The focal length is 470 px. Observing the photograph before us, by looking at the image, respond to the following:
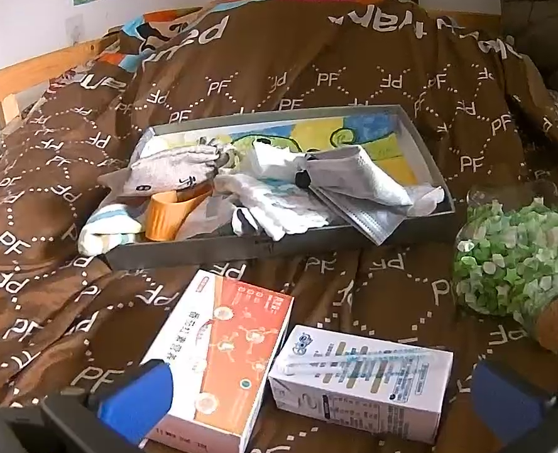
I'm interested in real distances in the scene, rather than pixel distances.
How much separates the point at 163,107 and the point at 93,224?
13.16 inches

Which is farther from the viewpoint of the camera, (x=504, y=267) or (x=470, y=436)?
(x=504, y=267)

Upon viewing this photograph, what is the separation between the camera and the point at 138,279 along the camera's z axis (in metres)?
0.432

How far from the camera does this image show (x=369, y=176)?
0.372m

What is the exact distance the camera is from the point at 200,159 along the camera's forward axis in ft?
1.562

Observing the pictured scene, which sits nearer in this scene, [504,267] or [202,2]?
[504,267]

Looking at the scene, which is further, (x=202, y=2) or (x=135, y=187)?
(x=202, y=2)

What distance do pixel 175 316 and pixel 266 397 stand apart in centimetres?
8.3

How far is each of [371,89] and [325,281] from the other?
376 mm

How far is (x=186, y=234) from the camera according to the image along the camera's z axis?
43.8 centimetres

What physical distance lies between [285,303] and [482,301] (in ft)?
0.519

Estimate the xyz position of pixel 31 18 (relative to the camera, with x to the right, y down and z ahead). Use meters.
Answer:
(-0.803, -0.668, 1.236)

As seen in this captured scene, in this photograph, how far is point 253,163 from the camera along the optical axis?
0.462 metres

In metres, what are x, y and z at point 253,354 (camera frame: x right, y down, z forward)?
(-0.017, 0.082, 0.294)

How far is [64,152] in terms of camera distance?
1.890ft

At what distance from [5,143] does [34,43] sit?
86.6 centimetres

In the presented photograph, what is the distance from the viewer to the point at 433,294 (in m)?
0.370

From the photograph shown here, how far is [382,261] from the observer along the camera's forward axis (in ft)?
1.385

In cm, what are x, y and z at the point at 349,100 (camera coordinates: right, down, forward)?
(10.0, -18.5, 65.9)

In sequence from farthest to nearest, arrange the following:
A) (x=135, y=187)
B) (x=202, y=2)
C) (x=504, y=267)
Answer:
(x=202, y=2) → (x=135, y=187) → (x=504, y=267)

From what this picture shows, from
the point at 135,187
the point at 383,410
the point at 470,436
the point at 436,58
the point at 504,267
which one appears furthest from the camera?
the point at 436,58

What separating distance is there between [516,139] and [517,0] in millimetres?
443

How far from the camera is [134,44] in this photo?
39.57 inches
